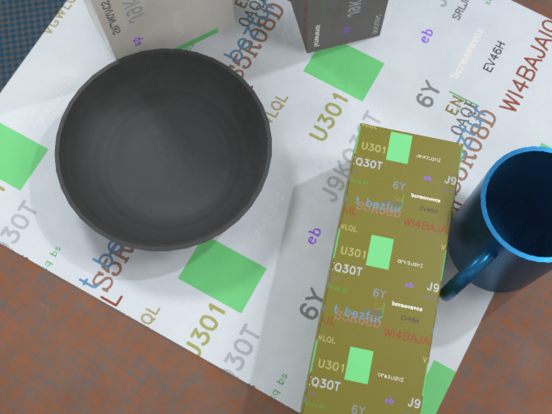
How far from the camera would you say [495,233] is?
0.485 metres

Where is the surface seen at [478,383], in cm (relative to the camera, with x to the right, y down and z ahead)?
(14.2, 12.3, 56.1)

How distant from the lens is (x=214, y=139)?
0.607 meters

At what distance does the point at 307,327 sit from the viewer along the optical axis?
57.1cm

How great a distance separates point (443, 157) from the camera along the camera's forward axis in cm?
52.9

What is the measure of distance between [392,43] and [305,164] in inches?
4.86

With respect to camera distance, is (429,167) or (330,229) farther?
(330,229)

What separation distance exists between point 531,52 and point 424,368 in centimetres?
28.5

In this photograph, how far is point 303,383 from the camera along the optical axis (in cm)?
56.0

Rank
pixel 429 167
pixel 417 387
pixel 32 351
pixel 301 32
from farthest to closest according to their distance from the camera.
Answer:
1. pixel 301 32
2. pixel 32 351
3. pixel 429 167
4. pixel 417 387

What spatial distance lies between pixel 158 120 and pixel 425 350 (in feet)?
0.868

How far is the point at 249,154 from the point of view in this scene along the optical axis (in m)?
0.592

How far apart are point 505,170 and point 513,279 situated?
7.3 cm

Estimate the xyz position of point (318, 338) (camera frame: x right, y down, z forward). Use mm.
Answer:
(26, 81, 496)

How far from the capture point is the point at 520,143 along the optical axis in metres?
0.610

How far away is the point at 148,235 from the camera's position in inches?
22.57

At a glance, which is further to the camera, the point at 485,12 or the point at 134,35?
the point at 485,12

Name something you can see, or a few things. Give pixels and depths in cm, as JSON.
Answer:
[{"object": "bowl", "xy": [163, 149], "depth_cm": 60.5}, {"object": "mug", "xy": [526, 217], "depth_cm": 58.9}]
